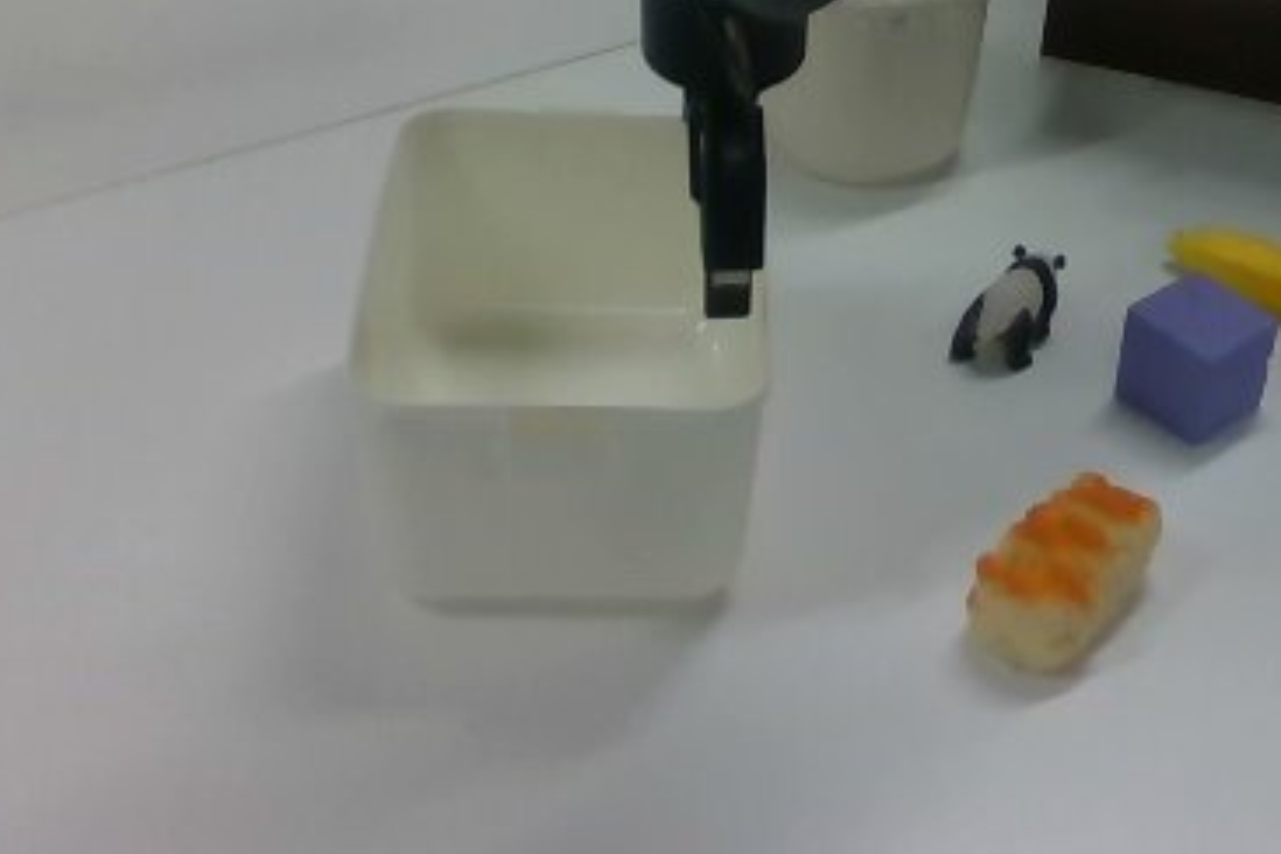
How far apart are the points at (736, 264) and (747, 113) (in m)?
0.066
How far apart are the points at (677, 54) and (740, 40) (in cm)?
2.9
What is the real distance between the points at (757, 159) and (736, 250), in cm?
4.6
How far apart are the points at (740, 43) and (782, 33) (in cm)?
2.0
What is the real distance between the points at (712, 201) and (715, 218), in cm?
0.9
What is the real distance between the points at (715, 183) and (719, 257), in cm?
3.9
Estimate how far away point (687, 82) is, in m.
0.931
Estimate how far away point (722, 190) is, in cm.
92.1
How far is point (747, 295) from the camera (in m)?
0.983
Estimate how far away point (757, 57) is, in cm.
92.5
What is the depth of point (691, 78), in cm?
92.9
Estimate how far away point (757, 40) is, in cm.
91.9
